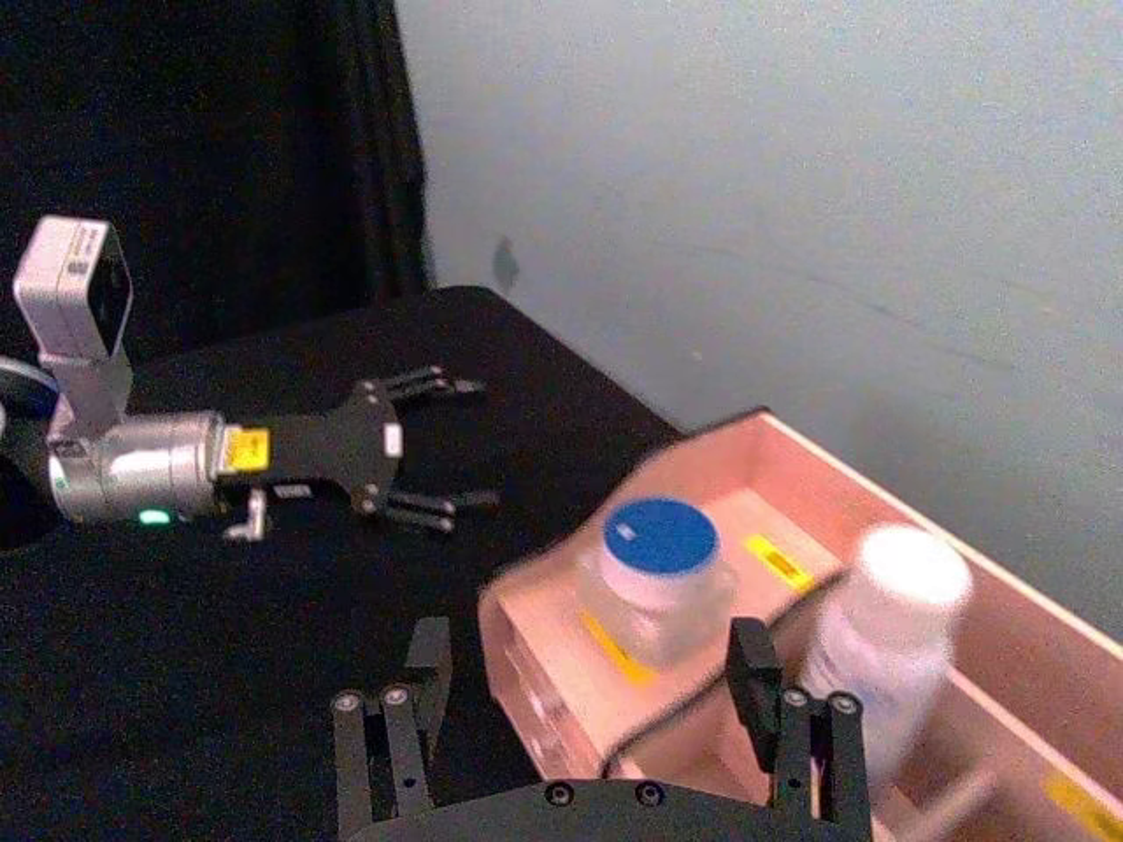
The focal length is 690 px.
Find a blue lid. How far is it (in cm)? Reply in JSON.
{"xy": [660, 535], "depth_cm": 31.1}
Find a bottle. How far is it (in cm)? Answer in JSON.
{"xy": [886, 627], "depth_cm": 22.4}
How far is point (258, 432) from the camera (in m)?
0.38
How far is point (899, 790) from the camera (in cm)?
30.7
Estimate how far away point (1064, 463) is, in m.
0.35
